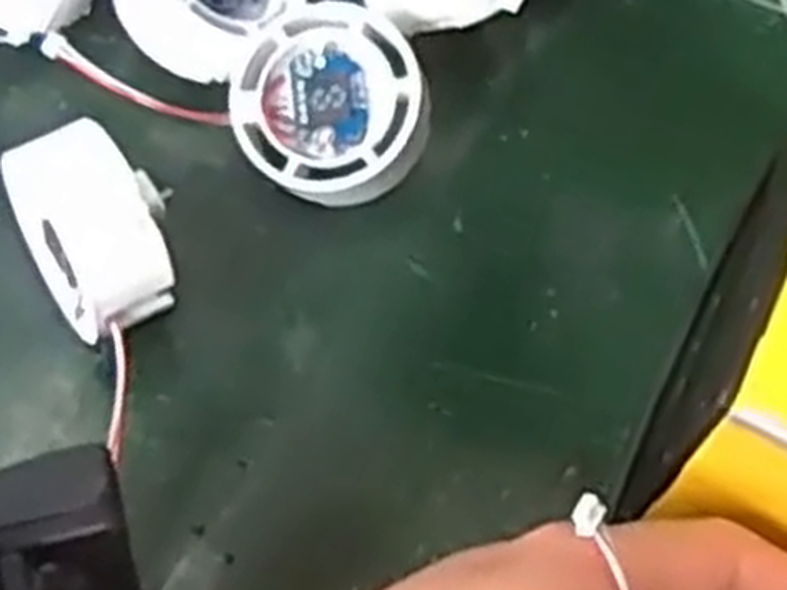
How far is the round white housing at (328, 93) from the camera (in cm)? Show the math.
Opposite edges: (330, 1), (330, 209)
True size ≈ 6.0 cm
Size in the image = 209 − 1 = 208 px
Focal length ≈ 1320 px
Depth = focal length × true size ÷ size in the image = 1320 × 6.0 ÷ 208 = 38.1 cm
